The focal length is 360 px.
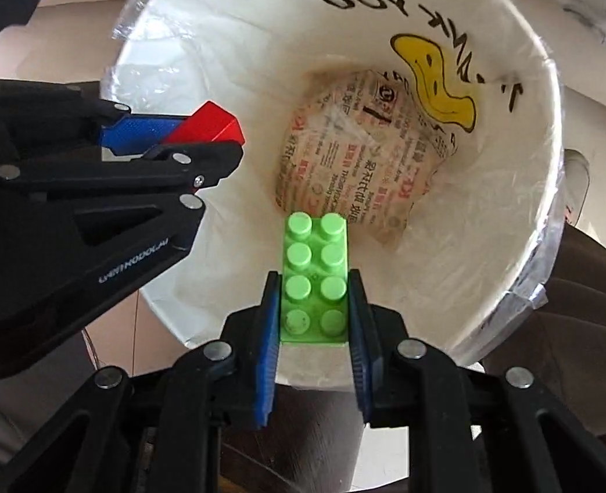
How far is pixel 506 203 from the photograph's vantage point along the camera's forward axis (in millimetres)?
159

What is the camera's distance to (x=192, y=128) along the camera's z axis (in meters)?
0.15

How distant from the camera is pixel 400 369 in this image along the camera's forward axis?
0.250ft

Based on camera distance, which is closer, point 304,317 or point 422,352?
point 422,352

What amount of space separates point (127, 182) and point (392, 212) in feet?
1.18

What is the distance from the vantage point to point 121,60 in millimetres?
169

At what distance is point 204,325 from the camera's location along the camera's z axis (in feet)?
0.67

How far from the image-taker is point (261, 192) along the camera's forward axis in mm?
369

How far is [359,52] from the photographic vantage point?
299 mm

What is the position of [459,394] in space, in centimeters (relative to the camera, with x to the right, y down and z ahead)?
(3.0, 3.0, 6.2)

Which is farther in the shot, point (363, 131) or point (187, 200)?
point (363, 131)

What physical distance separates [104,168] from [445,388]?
0.327 feet

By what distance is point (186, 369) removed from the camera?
0.237 feet

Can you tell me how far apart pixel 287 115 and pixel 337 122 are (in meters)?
0.06

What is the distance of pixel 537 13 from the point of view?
0.12m

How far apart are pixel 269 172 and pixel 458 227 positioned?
245mm

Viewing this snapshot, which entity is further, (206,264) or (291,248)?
(206,264)

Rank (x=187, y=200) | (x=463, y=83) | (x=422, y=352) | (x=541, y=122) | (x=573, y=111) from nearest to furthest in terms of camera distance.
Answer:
1. (x=422, y=352)
2. (x=187, y=200)
3. (x=541, y=122)
4. (x=463, y=83)
5. (x=573, y=111)

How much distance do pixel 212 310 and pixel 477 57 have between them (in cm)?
21.9

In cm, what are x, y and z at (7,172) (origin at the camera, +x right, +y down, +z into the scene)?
(-7.0, -1.4, 6.1)

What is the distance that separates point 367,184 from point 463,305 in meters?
0.28

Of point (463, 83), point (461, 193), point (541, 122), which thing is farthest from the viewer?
point (461, 193)

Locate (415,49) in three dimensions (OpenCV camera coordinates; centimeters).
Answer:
(9.1, -15.6, 24.5)
